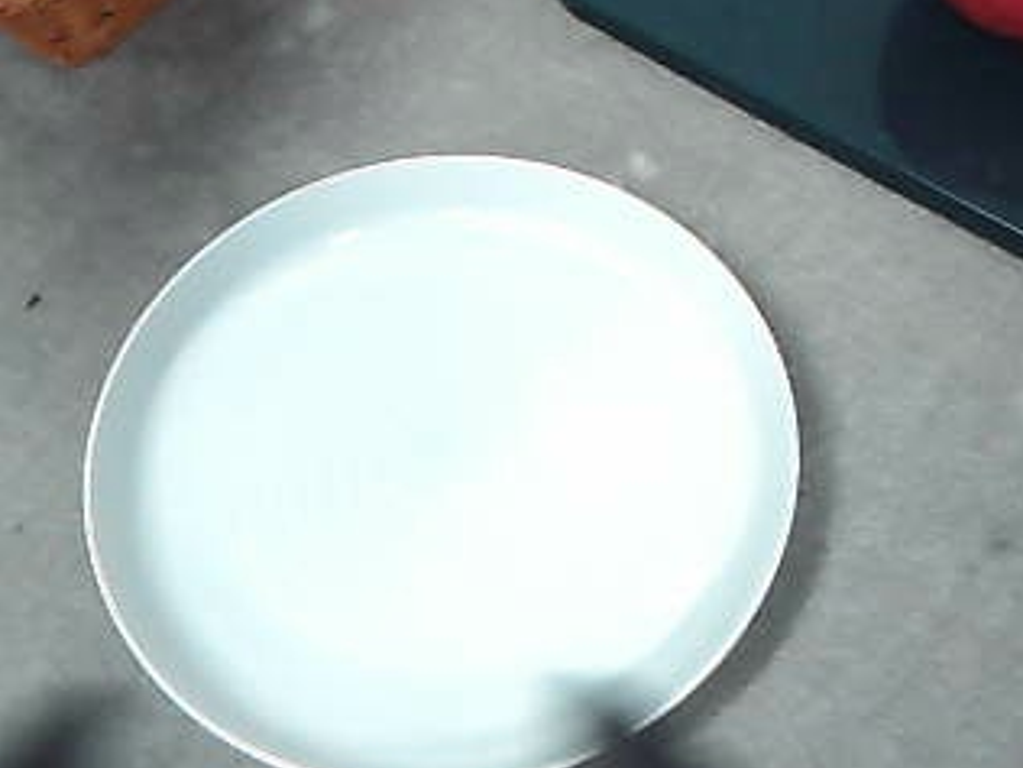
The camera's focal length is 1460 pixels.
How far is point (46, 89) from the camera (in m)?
0.494
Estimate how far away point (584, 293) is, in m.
0.409
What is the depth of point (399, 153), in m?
0.453
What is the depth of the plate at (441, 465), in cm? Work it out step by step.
Actual size ≈ 18.5 cm
Opposite edges: (82, 477), (801, 477)
Apparent size = 801 − 82 = 719 px
Depth = focal length × actual size ÷ apparent size = 1460 × 18.5 ÷ 719 = 37.6 cm
